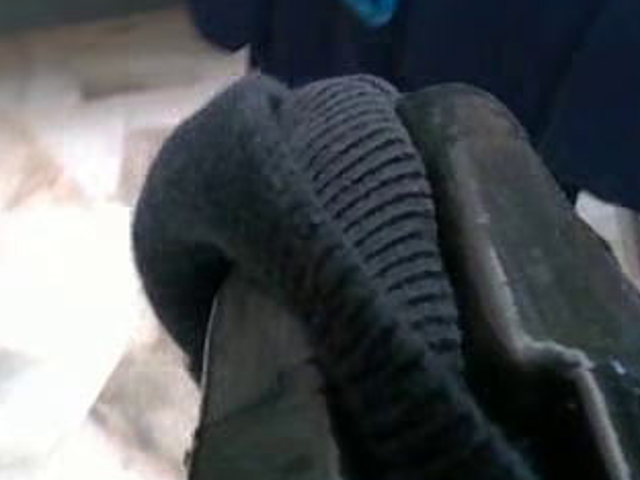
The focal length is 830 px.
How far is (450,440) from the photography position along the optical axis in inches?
3.03

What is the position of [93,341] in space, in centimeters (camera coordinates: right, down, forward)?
(-30.3, 13.3, 110.5)

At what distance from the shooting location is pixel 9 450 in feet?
3.237

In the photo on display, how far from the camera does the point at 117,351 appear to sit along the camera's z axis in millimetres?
1096

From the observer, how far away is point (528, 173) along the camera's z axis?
74 millimetres

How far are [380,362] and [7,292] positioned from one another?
1175 millimetres

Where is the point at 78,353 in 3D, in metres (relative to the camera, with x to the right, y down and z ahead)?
(-0.318, 0.147, 1.090)

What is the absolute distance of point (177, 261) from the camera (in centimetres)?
8.0

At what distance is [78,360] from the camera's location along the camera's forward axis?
108.2 centimetres

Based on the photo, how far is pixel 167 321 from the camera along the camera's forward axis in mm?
90

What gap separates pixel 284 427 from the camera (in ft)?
0.254

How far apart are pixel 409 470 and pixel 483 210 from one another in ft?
0.083

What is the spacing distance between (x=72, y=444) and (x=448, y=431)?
99.6 cm

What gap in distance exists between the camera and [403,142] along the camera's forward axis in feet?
0.235

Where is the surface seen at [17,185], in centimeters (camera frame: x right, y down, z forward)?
(-49.7, -8.9, 132.2)
